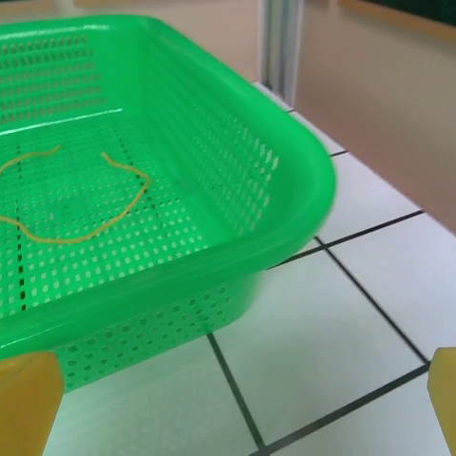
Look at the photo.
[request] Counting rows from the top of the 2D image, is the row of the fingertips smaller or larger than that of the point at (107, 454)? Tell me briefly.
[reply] The row number is smaller for the fingertips.
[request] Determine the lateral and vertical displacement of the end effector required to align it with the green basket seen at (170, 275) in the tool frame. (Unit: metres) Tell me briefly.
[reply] Move 0.024 meters to the left and 0.003 meters up.
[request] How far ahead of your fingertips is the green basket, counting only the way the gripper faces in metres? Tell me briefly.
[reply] Roughly 0.038 meters.
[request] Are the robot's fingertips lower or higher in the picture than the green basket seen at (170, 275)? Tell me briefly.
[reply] In the picture, the robot's fingertips appear lower than the green basket seen at (170, 275).
